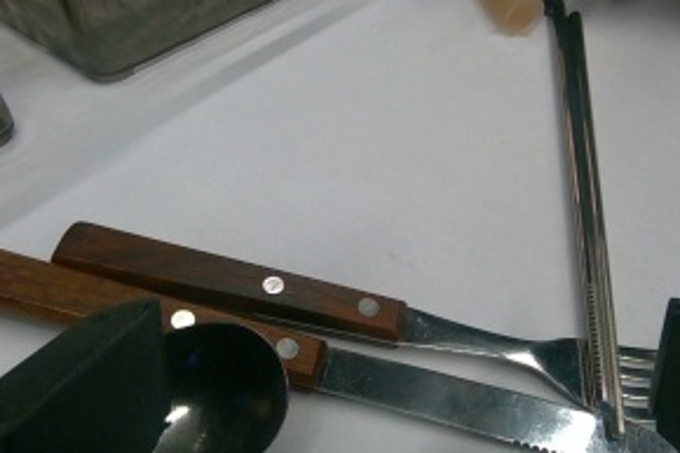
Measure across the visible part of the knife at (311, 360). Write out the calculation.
Real size ≈ 1.3 cm
Opposite edges: (304, 388), (317, 338)
Size in the image = √((317 - 304)² + (388 - 338)²) = 52 px
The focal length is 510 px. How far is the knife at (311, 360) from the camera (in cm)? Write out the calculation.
Distance = focal length · real size / size in the image = 510 · 1.3 / 52 = 12.8 cm
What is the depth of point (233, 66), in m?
0.214
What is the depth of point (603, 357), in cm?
14.7
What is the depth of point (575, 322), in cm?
15.8
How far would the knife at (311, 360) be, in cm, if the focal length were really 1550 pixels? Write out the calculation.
Distance = focal length · real size / size in the image = 1550 · 1.3 / 52 = 38.8 cm
